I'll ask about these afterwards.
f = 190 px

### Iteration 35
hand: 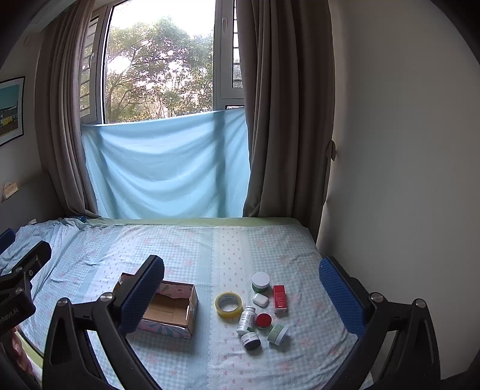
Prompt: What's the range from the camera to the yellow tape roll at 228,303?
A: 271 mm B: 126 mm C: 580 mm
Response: C

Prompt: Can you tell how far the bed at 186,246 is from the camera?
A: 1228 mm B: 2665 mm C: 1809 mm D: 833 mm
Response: D

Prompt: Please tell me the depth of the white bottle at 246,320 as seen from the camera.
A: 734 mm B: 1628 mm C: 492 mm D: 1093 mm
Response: C

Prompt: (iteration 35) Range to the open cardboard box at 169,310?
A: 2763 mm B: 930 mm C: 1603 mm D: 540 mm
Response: D


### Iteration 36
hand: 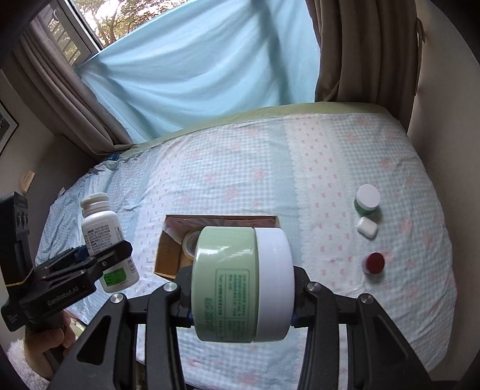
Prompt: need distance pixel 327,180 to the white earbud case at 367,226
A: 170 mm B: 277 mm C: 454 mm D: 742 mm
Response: A

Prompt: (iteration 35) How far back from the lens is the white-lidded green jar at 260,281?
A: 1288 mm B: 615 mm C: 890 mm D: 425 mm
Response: B


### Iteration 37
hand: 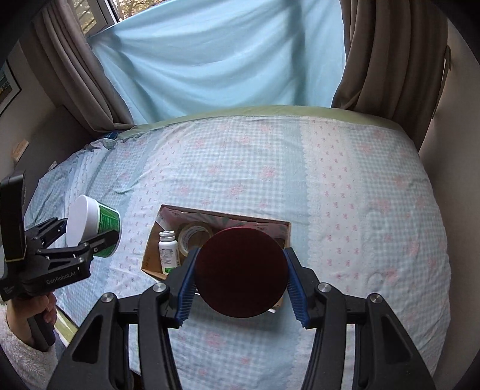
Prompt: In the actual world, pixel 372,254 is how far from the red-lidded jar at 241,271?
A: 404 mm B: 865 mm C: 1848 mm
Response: A

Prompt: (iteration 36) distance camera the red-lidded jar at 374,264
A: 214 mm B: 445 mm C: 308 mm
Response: C

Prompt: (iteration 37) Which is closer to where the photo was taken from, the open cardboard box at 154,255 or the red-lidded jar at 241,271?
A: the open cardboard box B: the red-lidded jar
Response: B

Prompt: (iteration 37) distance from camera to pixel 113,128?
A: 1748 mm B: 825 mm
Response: B

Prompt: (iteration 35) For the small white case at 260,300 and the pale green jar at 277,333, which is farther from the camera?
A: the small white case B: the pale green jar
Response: A

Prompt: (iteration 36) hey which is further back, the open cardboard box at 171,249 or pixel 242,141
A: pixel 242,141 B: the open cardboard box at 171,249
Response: A

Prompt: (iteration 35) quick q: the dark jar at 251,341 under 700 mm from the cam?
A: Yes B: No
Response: A

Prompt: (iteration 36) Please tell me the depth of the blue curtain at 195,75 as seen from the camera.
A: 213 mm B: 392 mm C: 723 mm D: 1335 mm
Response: C

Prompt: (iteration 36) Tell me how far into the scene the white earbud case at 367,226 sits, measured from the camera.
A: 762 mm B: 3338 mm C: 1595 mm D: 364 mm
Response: D

